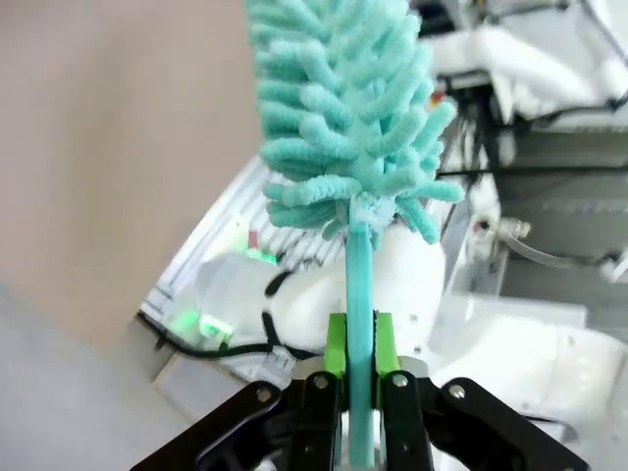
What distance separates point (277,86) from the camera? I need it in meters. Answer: 0.129
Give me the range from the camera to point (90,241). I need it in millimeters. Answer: 349
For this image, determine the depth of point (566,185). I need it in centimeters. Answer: 285.8
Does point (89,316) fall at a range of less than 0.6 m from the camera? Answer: Yes
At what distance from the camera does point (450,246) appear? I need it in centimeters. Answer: 109.4
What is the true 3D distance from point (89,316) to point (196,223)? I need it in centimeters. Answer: 18.3
